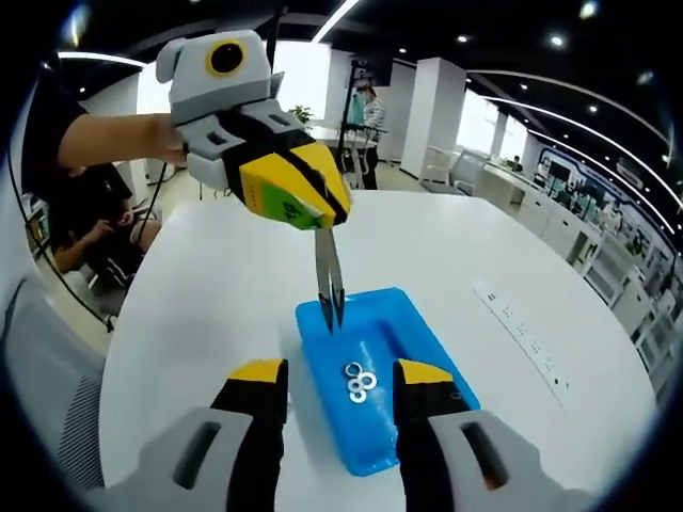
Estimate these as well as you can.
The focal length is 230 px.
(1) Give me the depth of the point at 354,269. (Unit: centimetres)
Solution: 35.1
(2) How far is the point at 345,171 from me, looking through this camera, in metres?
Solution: 2.226
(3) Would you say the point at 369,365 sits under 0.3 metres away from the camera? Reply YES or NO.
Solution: YES
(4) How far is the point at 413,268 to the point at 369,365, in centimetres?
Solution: 20.3
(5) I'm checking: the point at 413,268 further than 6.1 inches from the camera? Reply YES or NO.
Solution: YES
